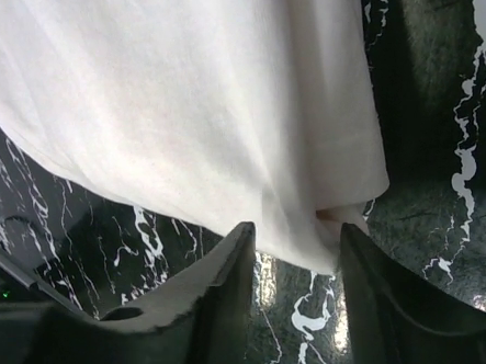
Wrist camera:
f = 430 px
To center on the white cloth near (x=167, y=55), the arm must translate left.
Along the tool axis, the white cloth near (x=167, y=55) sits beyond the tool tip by 50 mm.
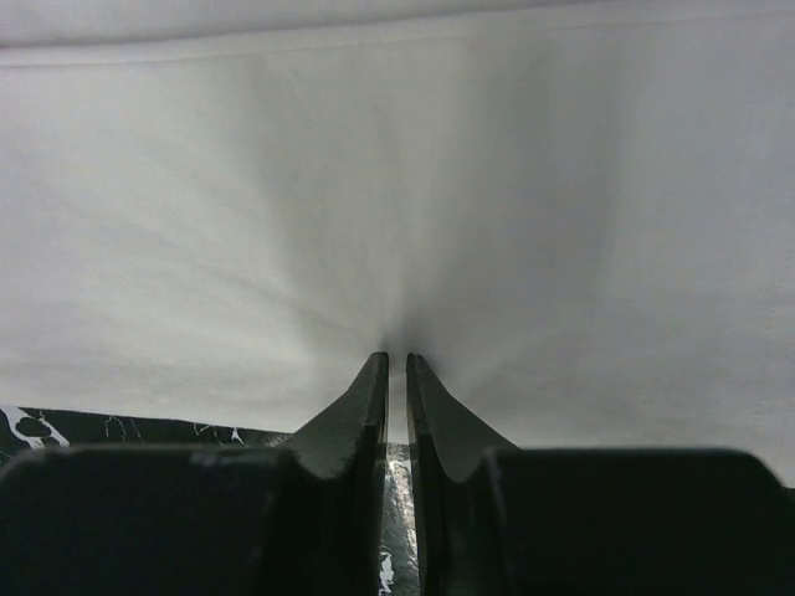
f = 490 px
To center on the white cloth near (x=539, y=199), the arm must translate right.
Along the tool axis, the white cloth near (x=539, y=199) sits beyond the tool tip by 17 mm.
